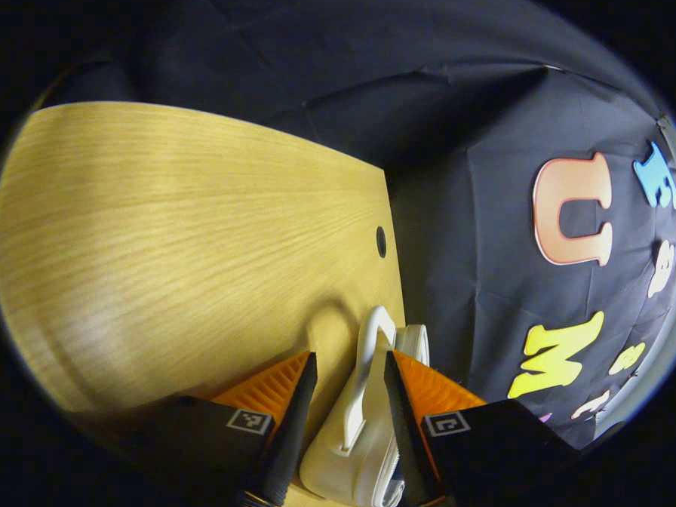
The depth of the surface at x=462, y=198 is 43.6 centimeters.
Measured from the camera, the surface at x=450, y=370 sits behind the surface at x=179, y=375 by 47.6 centimeters.
The distance between the lens and the surface at x=431, y=99 is 39.1 centimeters.
Along the camera's viewing axis, the surface at x=285, y=241 is 14.8 centimeters out.
The distance between the lens and the surface at x=413, y=398 is 8.1 centimeters.
The surface at x=193, y=349 sits 7.7 centimeters from the camera.
